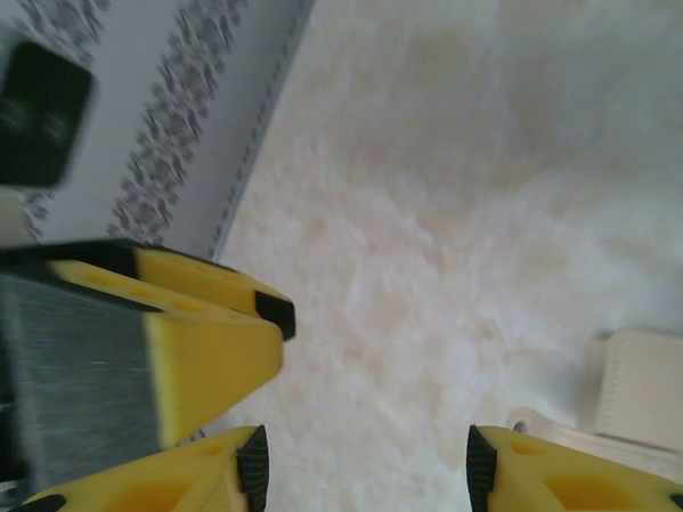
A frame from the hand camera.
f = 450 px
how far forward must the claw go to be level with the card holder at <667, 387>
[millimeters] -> Approximately 89 mm.
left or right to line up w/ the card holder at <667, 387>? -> Right for the card holder at <667, 387>.
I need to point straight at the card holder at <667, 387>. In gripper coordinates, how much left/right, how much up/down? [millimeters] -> Go 136 mm to the right and 58 mm down.
